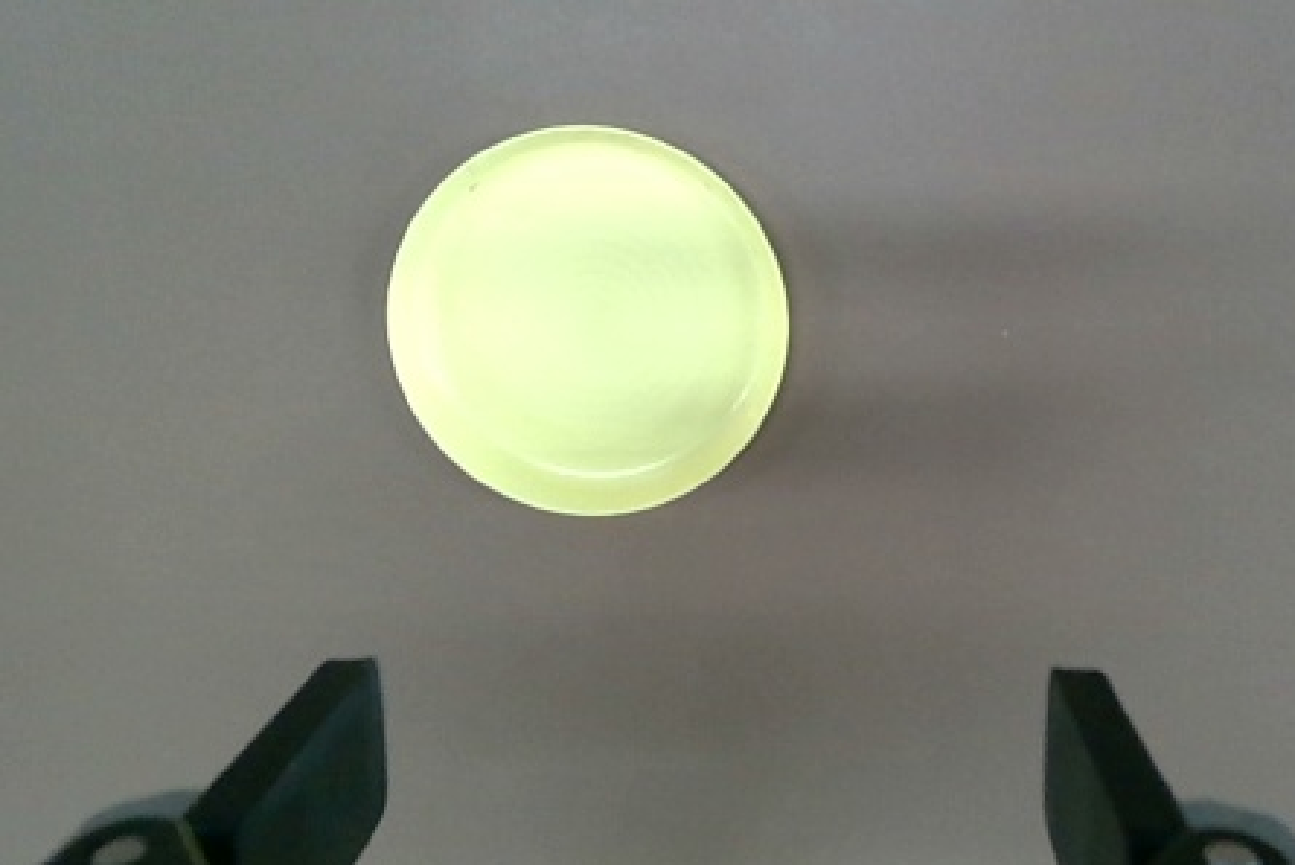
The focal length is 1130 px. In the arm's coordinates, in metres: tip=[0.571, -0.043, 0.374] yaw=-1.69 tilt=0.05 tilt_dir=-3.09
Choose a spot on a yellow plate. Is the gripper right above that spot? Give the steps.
Yellow plate: pixel (589, 318)
Going straight down, the gripper lands at: (760, 276)
Offset right in the image ≈ -0.081 m
Offset up in the image ≈ -0.020 m
Image right, in the arm's axes = (cos(yaw), sin(yaw)) = (cos(-1.69), sin(-1.69)) = (-0.119, -0.993)
Image up, in the arm's axes = (-sin(yaw), cos(yaw)) = (0.993, -0.119)
Move = offset right × image right + offset up × image up = -0.081 × (-0.119, -0.993) + (-0.020) × (0.993, -0.119) = (-0.010, 0.083) m
New position = tip + move = (0.571, -0.043) + (-0.010, 0.083) = (0.561, 0.040) m
Distance to move = √((-0.010)² + 0.083²) = 0.084 m
Lined up (within 0.02 m)? 0.084 ≥ 0.02, so no
